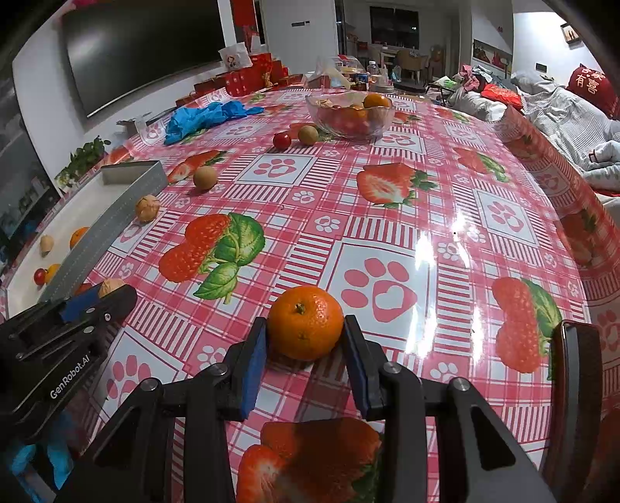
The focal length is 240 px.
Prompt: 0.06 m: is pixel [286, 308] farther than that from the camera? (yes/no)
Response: Yes.

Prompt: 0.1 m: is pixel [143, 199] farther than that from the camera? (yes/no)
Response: Yes.

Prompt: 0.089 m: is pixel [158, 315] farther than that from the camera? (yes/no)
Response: Yes.

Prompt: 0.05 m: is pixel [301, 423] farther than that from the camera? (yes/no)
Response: Yes.

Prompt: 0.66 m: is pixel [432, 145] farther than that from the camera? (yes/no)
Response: No.

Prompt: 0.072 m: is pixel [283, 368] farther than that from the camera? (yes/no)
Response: Yes.

